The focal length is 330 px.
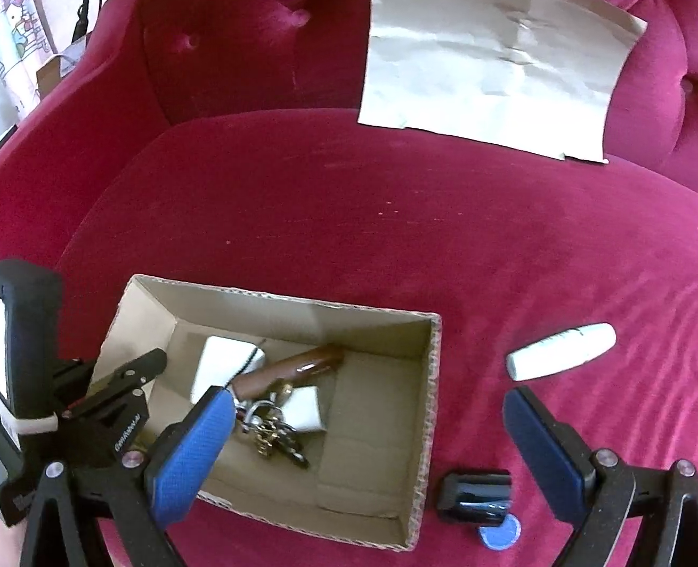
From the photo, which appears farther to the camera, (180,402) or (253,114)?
(253,114)

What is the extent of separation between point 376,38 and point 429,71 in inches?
2.87

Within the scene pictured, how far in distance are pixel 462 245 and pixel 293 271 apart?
0.454 ft

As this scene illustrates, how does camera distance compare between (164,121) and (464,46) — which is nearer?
(464,46)

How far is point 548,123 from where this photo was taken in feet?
0.984

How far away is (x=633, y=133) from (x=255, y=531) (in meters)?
0.578

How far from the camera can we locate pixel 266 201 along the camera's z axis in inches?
12.15

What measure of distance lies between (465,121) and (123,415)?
1.330 feet

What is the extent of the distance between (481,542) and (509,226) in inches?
9.84

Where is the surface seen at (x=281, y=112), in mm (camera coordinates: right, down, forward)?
(-96, -237, 404)

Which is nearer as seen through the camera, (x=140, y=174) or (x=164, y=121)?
(x=140, y=174)

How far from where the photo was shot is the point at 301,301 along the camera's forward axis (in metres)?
0.174

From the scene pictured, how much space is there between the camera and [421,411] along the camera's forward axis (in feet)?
0.522

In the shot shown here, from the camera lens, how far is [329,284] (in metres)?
0.253

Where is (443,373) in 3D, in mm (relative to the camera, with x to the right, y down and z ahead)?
(63, 61, 209)

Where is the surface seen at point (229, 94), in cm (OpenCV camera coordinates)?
(-18.6, -28.8, 41.8)

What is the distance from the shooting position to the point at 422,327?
0.557 feet

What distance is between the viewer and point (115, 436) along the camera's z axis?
124mm

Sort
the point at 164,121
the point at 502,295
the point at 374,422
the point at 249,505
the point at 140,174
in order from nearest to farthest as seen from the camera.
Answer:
1. the point at 249,505
2. the point at 374,422
3. the point at 502,295
4. the point at 140,174
5. the point at 164,121

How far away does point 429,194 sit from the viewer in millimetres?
285

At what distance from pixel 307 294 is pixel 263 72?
34.5 cm

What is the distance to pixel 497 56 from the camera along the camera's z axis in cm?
27.8

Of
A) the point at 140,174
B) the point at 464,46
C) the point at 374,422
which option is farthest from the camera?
the point at 140,174
